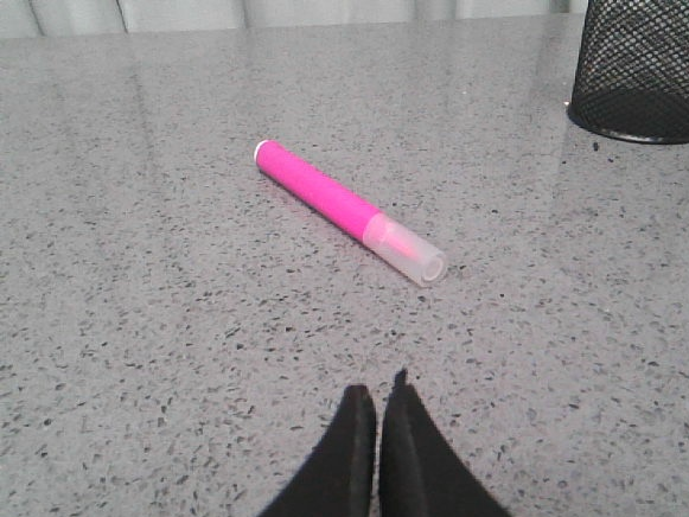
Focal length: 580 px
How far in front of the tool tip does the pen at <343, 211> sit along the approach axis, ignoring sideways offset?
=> 5.5 inches
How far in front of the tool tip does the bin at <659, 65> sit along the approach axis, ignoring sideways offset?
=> 8.7 inches
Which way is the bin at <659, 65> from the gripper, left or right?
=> right
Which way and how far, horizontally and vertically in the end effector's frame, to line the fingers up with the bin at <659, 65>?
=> 5.8 inches to the right and 2.3 inches up
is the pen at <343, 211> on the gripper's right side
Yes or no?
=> no
